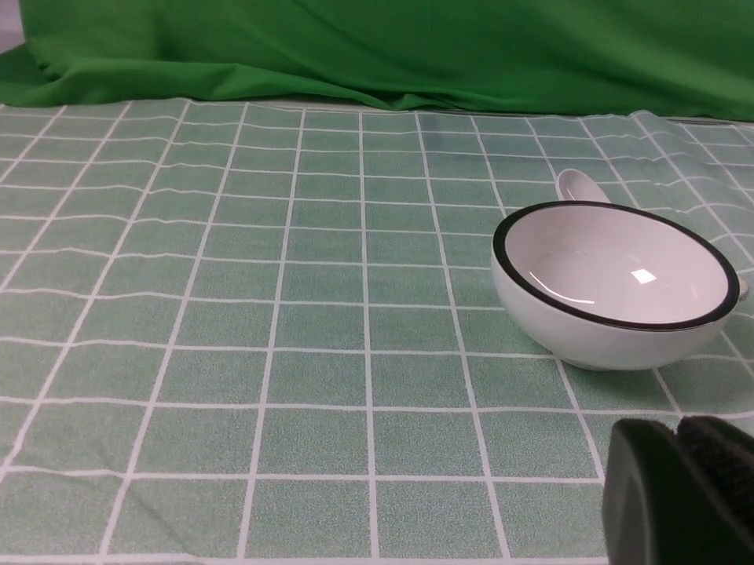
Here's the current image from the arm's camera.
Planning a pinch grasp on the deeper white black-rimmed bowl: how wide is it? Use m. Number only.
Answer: 0.11
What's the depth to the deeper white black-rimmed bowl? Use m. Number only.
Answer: 0.37
